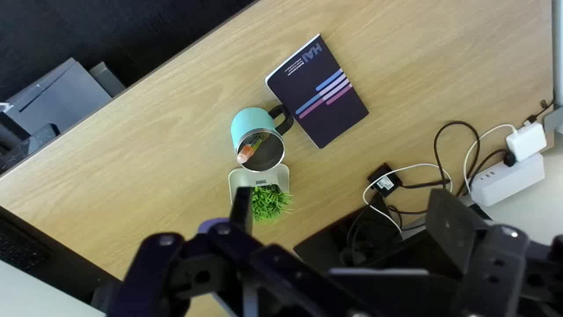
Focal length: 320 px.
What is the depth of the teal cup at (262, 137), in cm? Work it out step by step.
Actual size: about 12.3 cm
Edges: (260, 108), (265, 170)
Apparent size = sqrt((265 - 260)^2 + (170 - 108)^2) = 62 px
Depth = focal length * actual size / apparent size = 320 * 12.3 / 62 = 63.5 cm
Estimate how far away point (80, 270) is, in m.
1.604
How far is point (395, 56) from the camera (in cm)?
65.7
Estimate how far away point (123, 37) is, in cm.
119.3
